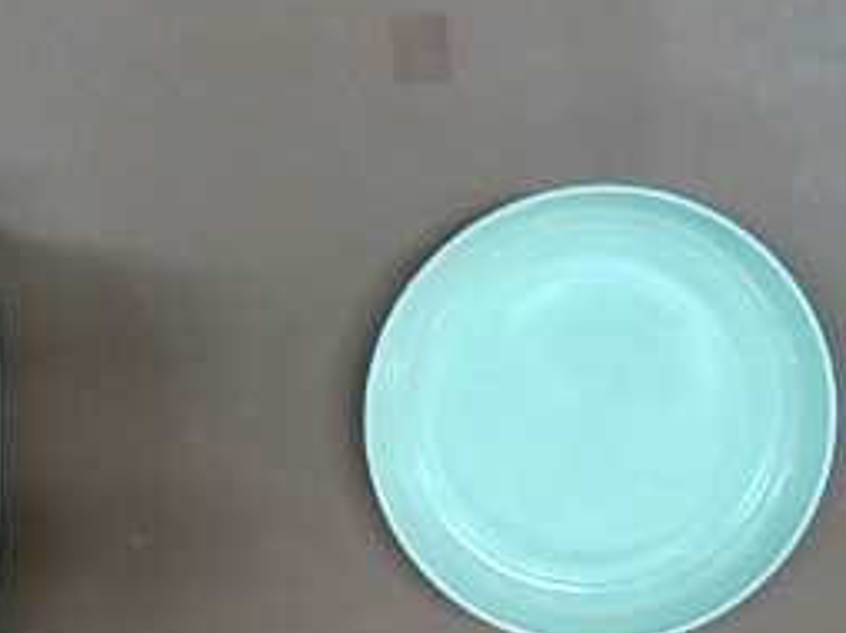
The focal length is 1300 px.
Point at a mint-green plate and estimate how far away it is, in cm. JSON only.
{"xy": [601, 381], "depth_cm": 55.8}
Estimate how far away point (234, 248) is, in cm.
56.2
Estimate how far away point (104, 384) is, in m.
0.569
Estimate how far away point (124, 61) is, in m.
0.555
